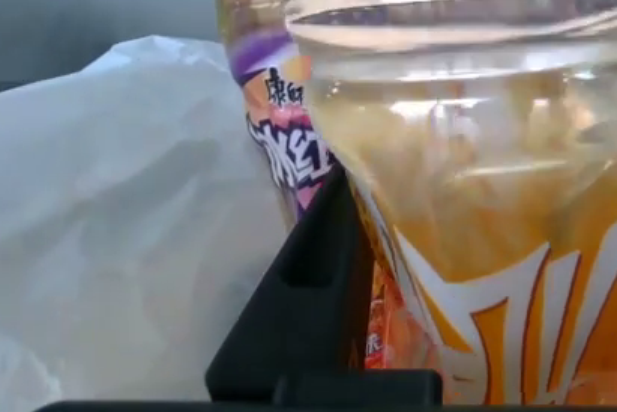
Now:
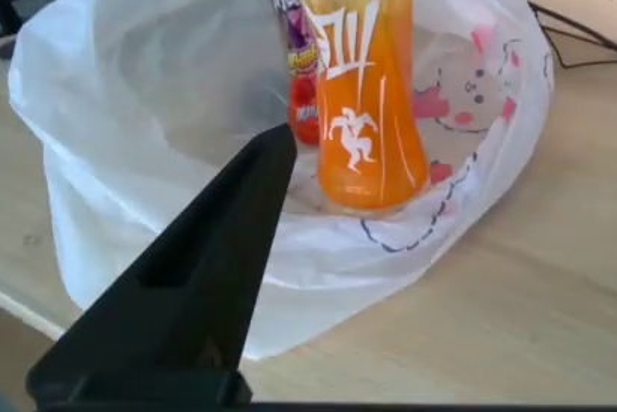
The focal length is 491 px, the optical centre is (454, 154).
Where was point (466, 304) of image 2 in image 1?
out of view
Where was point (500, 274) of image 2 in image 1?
out of view
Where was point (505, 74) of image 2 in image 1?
out of view
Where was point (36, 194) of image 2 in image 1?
out of view
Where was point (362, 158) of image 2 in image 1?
out of view
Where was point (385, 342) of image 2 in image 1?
out of view
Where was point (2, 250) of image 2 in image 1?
out of view
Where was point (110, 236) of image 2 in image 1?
out of view
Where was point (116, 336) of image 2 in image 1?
on the gripper
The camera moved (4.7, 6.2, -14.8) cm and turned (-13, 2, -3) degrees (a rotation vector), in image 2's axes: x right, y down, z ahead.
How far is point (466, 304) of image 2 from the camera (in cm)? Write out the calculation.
Match in image 1: out of view, so can't triangulate
Depth by eye ≈ 25.4 cm
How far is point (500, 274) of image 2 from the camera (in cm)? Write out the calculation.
Match in image 1: out of view, so can't triangulate
Depth by eye ≈ 27.1 cm
